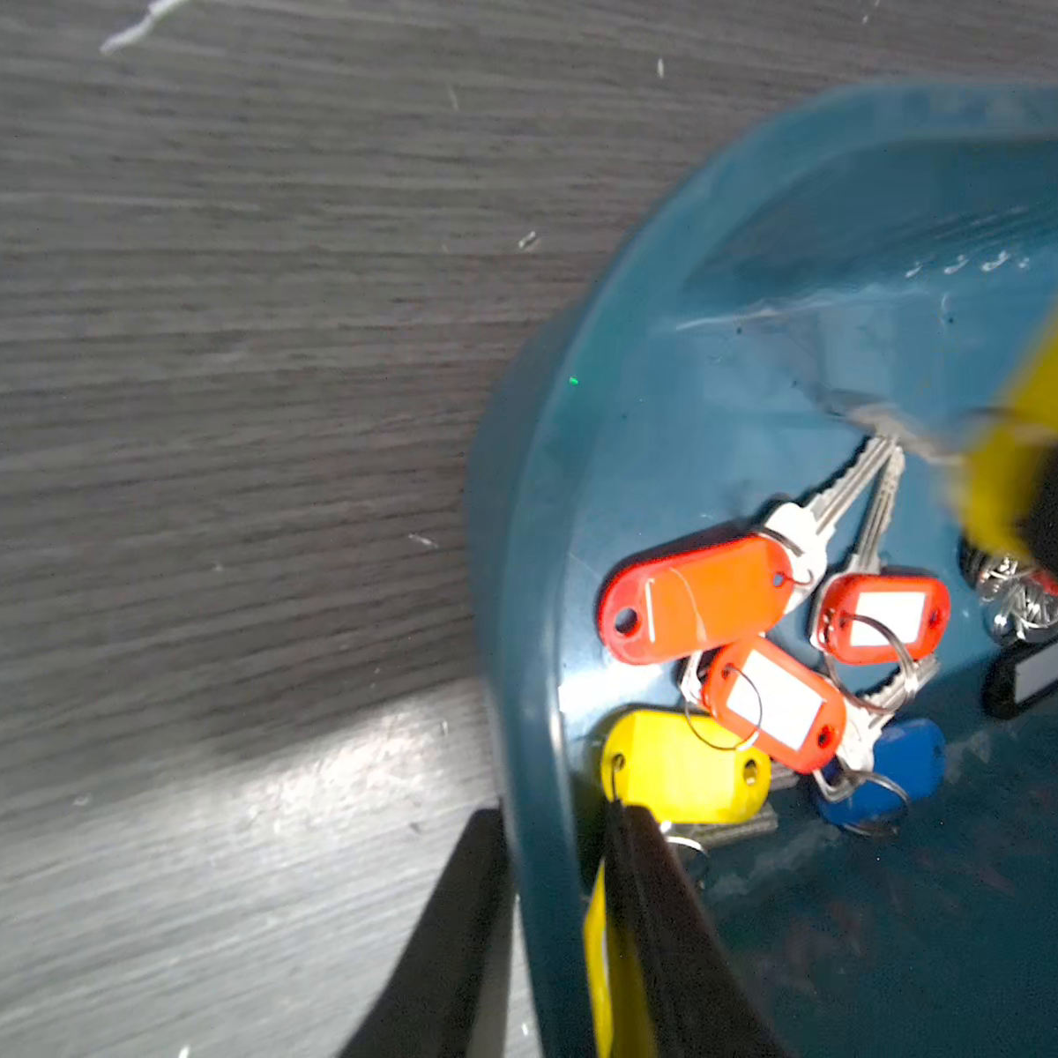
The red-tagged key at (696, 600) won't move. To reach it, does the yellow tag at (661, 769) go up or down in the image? Up
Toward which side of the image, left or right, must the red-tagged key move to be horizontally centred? Left
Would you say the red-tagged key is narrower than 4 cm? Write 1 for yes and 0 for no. 1
